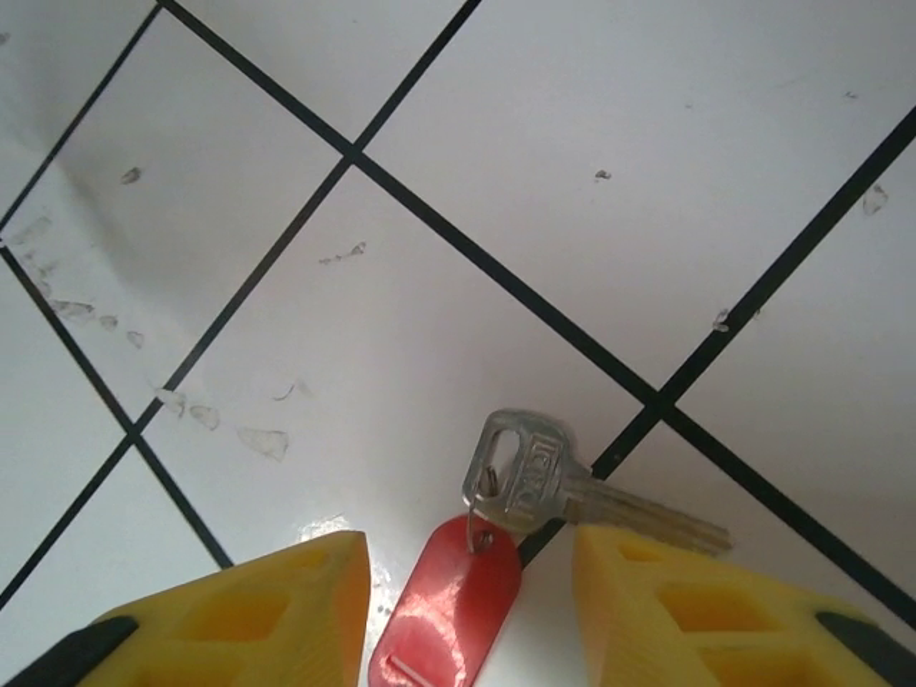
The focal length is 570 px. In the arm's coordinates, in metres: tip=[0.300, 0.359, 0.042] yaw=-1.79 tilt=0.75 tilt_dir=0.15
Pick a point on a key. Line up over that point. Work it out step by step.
Key: pixel (525, 473)
Where the gripper would land: (511, 540)
Error right in the picture: about 0.004 m
Error up in the picture: about 0.014 m
Picture right, in the arm's axes = (cos(yaw), sin(yaw)) = (cos(-1.79), sin(-1.79)) = (-0.217, -0.976)
Picture up, in the arm's axes = (-sin(yaw), cos(yaw)) = (0.976, -0.217)
Move = error right * picture right + error up * picture up = 0.004 * (-0.217, -0.976) + 0.014 * (0.976, -0.217) = (0.013, -0.007) m
Goal = tip + move = (0.300, 0.359) + (0.013, -0.007) = (0.313, 0.352) m
Distance to move = sqrt(0.013^2 + (-0.007)^2) = 0.015 m
Lined up before moving (within 0.02 m)? 0.015 < 0.02, so yes
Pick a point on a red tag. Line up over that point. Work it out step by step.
Red tag: pixel (451, 601)
Where the gripper would land: (511, 540)
Error right in the picture: about -0.012 m
Error up in the picture: about -0.012 m
Picture right, in the arm's axes = (cos(yaw), sin(yaw)) = (cos(-1.79), sin(-1.79)) = (-0.217, -0.976)
Picture up, in the arm's axes = (-sin(yaw), cos(yaw)) = (0.976, -0.217)
Move = error right * picture right + error up * picture up = -0.012 * (-0.217, -0.976) + (-0.012) * (0.976, -0.217) = (-0.009, 0.014) m
Goal = tip + move = (0.300, 0.359) + (-0.009, 0.014) = (0.291, 0.373) m
Distance to move = sqrt((-0.009)^2 + 0.014^2) = 0.017 m
Lined up before moving (within 0.02 m)? 0.017 < 0.02, so yes
